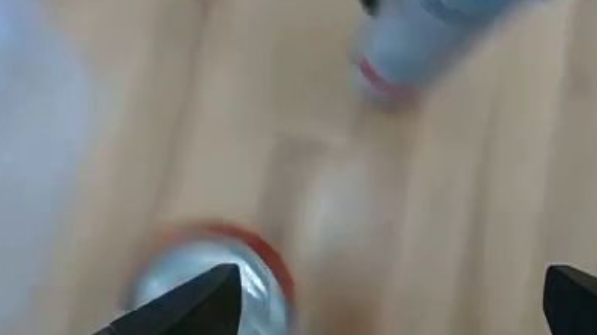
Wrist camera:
Q1. What's the camera's distance to the spot at (x=365, y=16)?
A1. about 12.7 inches

Q2. i need the depth for the spot at (x=297, y=88)
A2. about 12.2 inches

Q3. How far from the camera would you say the spot at (x=62, y=317) is?
A3. about 11.1 inches

Q4. Distance of the spot at (x=473, y=157) from the lens?
A4. about 12.2 inches

Q5. What distance separates the spot at (x=202, y=215) from the camera?
A5. about 11.6 inches

Q6. Work out how far the spot at (x=297, y=88) is from the spot at (x=296, y=2).
A6. about 2.2 inches

Q7. For this image, determine the depth of the spot at (x=88, y=14).
A7. about 12.2 inches

